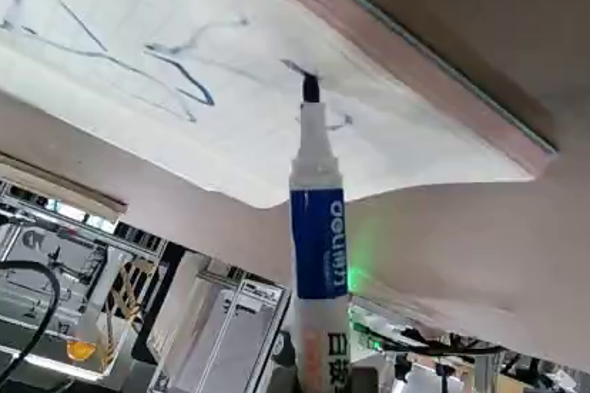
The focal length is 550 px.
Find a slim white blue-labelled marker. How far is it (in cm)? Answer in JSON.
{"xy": [318, 201], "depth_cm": 12.3}
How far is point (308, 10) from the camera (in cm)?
11.4
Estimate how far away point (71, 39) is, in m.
0.169
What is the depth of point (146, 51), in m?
0.159
